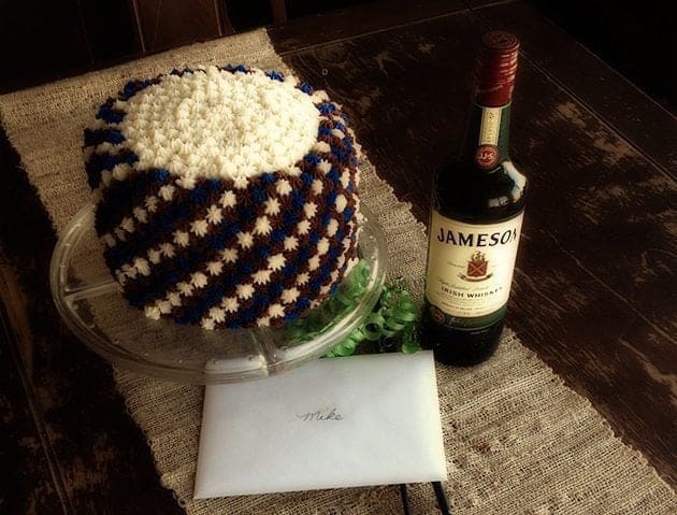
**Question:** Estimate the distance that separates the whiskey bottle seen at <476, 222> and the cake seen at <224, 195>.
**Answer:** 197 millimetres.

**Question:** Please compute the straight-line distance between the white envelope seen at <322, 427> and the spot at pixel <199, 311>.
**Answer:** 141 millimetres.

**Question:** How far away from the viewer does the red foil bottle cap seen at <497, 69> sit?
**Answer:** 805 millimetres.

